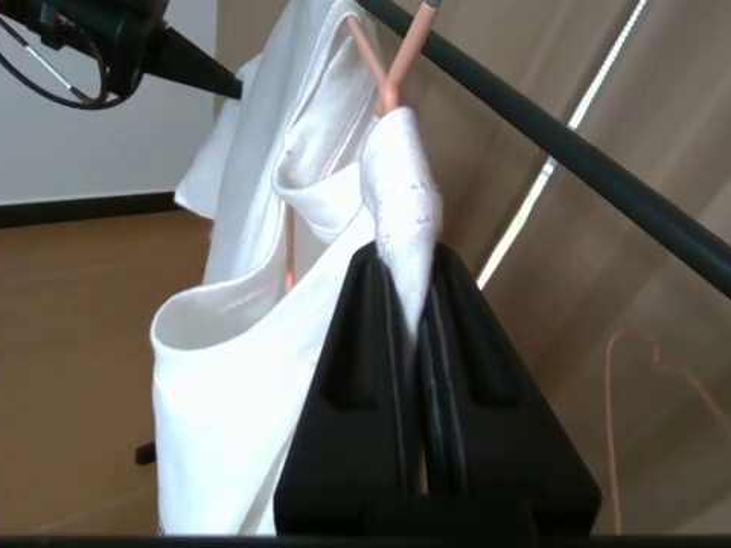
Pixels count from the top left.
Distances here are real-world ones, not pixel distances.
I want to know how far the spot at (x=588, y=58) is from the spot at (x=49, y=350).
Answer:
1.53 metres
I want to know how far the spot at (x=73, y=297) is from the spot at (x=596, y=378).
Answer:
1.56 metres
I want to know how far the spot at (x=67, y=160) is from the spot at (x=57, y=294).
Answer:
0.46 metres
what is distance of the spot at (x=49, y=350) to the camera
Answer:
1.42 metres
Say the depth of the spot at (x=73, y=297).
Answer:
1.58 metres
